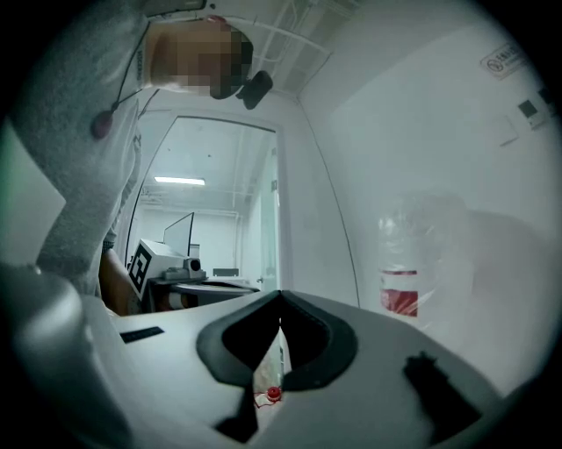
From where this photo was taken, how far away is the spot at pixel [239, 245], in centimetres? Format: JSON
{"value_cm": 445.9}

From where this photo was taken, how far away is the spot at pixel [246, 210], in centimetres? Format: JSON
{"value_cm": 473.1}

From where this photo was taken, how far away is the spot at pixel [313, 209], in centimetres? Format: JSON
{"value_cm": 93.0}

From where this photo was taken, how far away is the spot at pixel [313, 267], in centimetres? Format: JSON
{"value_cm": 80.8}

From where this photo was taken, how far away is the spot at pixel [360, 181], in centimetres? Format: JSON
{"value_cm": 61.3}

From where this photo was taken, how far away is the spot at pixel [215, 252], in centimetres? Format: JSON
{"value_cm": 410.7}

